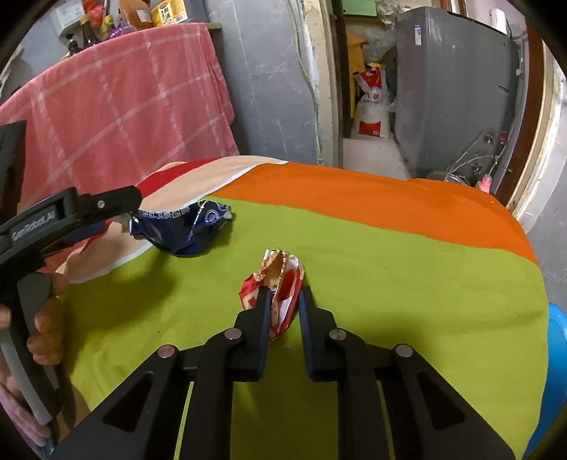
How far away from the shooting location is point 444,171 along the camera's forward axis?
0.73 metres

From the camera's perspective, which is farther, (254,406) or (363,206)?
(363,206)

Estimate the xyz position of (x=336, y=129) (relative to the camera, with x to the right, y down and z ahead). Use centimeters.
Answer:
(15.5, -29.9, 54.9)

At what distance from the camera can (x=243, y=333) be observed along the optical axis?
76 millimetres

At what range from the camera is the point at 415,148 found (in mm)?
797

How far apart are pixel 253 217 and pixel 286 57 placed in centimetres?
46.5

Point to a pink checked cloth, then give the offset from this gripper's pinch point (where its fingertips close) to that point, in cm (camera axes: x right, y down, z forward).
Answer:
[124, 106], offset (-23.6, -23.0, 8.8)

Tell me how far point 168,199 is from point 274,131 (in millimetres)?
449

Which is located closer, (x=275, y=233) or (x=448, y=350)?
(x=448, y=350)

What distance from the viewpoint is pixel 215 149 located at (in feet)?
1.47

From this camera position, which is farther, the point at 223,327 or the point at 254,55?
the point at 254,55

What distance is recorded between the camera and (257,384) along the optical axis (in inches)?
3.72

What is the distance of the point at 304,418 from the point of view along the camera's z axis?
0.08 m

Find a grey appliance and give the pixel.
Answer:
(454, 87)

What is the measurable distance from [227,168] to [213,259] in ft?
0.42

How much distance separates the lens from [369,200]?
165 mm

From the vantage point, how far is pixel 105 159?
21.8 centimetres

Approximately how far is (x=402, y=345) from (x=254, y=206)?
0.14 metres

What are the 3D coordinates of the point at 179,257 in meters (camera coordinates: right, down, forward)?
(-0.081, 0.017, 0.160)
